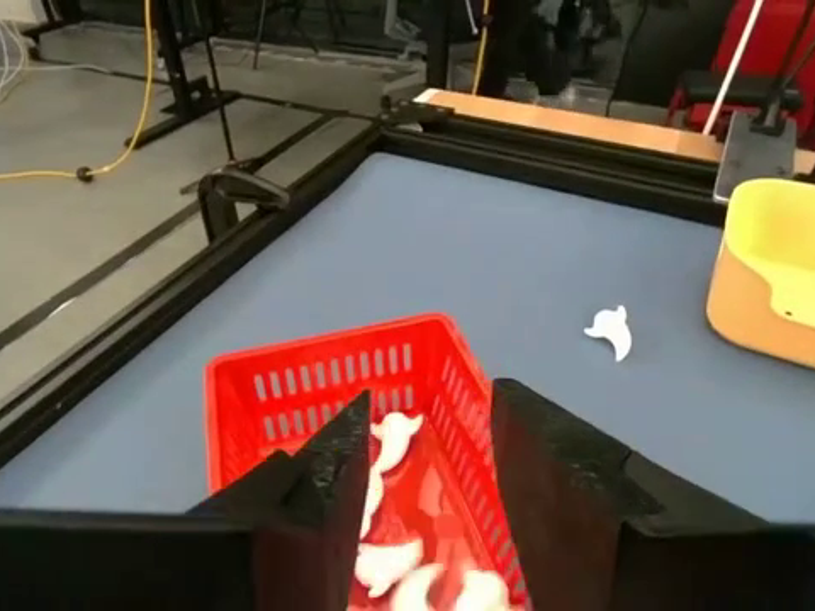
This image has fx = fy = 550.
**How far is the small white plastic ghost trinket at column 608, row 328 from the end effector fingertips? Use cm. Roughly is fine.**
Approximately 25 centimeters.

